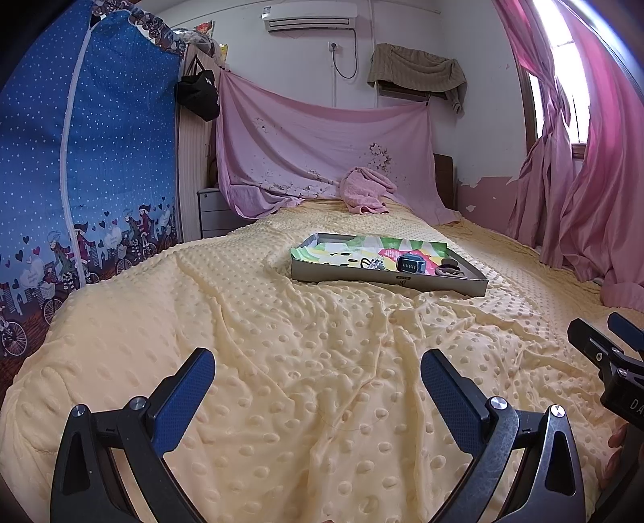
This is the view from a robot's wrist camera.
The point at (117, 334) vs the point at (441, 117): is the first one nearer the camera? yep
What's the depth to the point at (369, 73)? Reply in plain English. I'd estimate 1463mm.
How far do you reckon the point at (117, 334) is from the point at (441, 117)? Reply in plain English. Around 2337mm, point to point.
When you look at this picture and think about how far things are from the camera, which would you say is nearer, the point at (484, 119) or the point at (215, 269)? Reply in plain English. The point at (215, 269) is nearer.
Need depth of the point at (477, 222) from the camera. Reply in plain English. That's 1496mm.
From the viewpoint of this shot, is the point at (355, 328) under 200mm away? nope
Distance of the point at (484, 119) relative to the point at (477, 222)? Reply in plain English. Roughly 787mm.
